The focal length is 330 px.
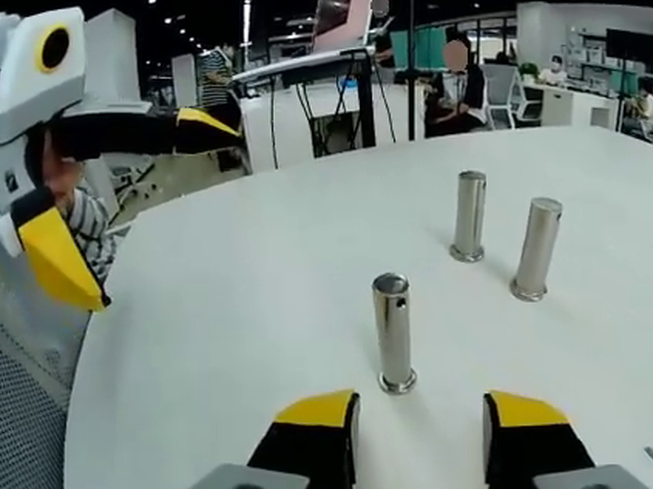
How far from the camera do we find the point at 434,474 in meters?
0.103

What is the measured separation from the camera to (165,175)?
12.402 ft

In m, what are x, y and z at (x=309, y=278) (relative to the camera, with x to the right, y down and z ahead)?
(-0.013, 0.024, 0.238)

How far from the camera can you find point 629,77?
2022mm

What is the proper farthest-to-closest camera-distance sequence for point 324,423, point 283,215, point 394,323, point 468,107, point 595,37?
point 595,37 → point 468,107 → point 283,215 → point 394,323 → point 324,423

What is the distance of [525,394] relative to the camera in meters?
0.122

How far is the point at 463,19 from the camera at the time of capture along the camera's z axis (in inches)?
172.48

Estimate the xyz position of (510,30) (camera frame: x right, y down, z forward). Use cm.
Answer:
(288.1, -377.6, 405.3)

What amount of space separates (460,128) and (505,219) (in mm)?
2065

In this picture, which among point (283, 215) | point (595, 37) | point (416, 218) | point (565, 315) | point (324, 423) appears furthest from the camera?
point (595, 37)

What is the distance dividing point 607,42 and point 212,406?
4.204 meters

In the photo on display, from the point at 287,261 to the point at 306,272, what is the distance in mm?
25

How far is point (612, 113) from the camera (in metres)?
2.258

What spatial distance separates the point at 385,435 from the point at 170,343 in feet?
0.497

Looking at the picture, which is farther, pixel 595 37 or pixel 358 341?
pixel 595 37

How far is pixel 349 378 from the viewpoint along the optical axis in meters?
0.156

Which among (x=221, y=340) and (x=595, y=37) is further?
(x=595, y=37)

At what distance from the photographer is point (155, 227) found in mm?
384

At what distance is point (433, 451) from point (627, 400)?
10.4 cm

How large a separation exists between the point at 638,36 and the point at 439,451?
161.55 inches

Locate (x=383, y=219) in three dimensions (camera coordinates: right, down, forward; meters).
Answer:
(0.053, -0.023, 0.301)

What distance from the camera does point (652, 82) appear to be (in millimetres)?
2364

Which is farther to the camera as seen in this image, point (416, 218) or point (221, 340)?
point (416, 218)
